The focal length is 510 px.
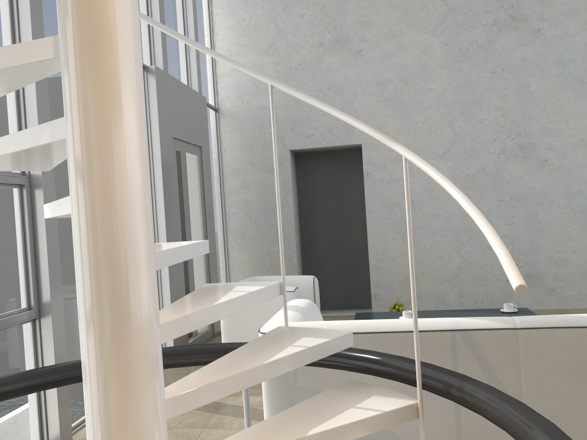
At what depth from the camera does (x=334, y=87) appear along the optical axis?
20.6 feet

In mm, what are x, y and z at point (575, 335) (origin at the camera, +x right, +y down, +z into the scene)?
(1321, 542, 2384)

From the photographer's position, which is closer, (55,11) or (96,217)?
(96,217)

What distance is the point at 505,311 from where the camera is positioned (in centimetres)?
407

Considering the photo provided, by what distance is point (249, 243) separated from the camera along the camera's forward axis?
21.3 feet

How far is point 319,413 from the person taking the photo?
68.8 inches

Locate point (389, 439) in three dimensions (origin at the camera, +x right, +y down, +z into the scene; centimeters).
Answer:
(48, 110, 254)

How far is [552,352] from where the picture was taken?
2.40 meters

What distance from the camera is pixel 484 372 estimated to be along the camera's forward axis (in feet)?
8.06

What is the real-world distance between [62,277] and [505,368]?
2.64m

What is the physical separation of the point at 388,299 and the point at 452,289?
2.50 feet

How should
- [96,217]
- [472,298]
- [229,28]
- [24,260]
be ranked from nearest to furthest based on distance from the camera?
[96,217] → [24,260] → [472,298] → [229,28]

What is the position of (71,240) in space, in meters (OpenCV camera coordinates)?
(-1.47, 0.13, 3.36)

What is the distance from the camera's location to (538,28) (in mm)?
5850

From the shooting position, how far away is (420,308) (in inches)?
242

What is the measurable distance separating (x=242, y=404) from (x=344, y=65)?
4305mm

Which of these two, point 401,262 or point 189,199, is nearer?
point 189,199

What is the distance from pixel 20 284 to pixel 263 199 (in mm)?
3822

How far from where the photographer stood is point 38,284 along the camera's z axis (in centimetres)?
295

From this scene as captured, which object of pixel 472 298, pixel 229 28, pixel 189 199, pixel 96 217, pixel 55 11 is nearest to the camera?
pixel 96 217

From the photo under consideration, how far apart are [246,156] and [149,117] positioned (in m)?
2.05

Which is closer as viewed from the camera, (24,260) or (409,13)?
(24,260)

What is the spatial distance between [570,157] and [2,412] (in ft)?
19.4
